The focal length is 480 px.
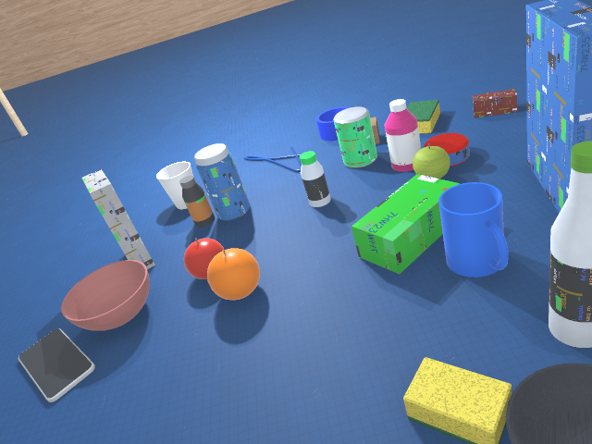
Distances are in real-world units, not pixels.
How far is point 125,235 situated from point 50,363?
0.788ft

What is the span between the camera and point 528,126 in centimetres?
80.8

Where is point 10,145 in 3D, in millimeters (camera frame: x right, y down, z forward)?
(-1195, -320, 1992)

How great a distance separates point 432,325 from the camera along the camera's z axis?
0.607 m

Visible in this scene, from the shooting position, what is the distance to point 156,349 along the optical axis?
708 millimetres

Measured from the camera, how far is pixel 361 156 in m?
0.991

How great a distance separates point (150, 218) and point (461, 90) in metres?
0.829

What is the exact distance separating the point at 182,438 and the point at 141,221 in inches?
24.06

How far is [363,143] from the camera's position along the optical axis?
97.8 cm

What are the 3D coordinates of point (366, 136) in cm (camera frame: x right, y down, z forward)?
(14.5, -17.5, 97.4)

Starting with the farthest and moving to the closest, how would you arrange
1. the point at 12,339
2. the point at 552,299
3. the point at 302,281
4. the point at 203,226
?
1. the point at 203,226
2. the point at 12,339
3. the point at 302,281
4. the point at 552,299

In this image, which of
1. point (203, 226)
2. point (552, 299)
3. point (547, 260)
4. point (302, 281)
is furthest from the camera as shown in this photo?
point (203, 226)

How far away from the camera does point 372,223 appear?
2.358ft

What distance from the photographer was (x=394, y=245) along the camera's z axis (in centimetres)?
67.4

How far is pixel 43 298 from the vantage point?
913 mm

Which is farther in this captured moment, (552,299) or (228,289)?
(228,289)

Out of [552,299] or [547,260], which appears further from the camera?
[547,260]

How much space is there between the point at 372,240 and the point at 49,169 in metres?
1.288

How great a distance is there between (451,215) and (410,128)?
12.88 inches

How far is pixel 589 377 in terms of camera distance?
47.0 cm

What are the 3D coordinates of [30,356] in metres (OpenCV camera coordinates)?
(-0.426, 0.215, 0.761)

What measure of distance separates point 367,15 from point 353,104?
3.751 ft

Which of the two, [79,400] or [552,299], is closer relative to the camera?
[552,299]
